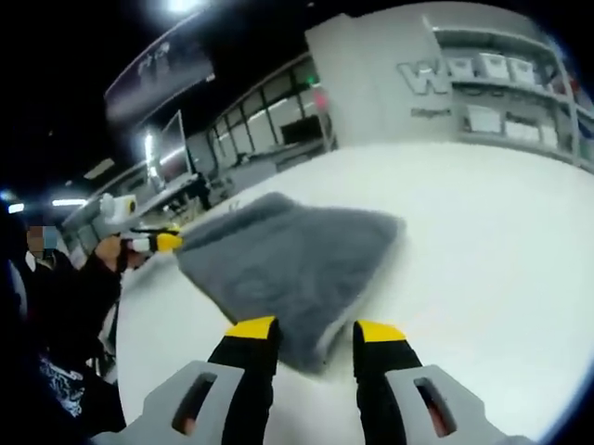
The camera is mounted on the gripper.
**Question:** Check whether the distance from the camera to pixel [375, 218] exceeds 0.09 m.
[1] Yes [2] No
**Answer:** [1]

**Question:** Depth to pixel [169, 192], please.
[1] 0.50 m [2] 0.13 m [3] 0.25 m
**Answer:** [1]

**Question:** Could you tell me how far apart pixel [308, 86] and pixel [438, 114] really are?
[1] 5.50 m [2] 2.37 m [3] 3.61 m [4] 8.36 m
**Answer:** [2]

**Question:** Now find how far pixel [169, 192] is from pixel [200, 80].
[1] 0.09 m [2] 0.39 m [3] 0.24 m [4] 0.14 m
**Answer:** [2]

